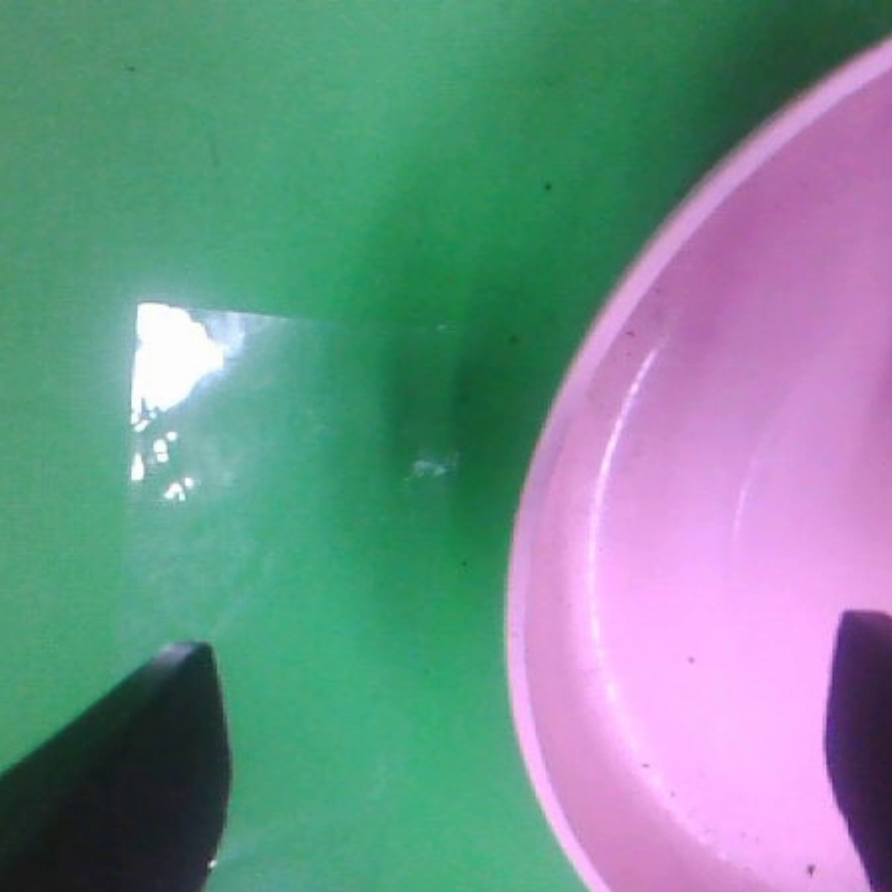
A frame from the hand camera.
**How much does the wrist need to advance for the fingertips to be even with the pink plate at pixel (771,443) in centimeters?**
6.0 centimeters.

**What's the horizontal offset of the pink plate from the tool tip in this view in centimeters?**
4.7 centimeters to the right.

